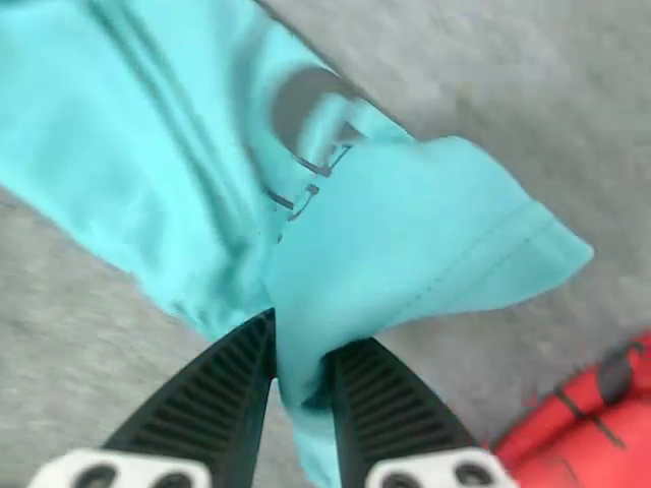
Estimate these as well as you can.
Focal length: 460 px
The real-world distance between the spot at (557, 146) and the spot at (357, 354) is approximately 0.17 m.
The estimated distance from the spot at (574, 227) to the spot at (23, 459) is 0.32 m.
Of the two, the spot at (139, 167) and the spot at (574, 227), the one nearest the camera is the spot at (139, 167).
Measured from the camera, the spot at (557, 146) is 0.23 m away.
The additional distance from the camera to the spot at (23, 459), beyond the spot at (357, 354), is 0.14 m.
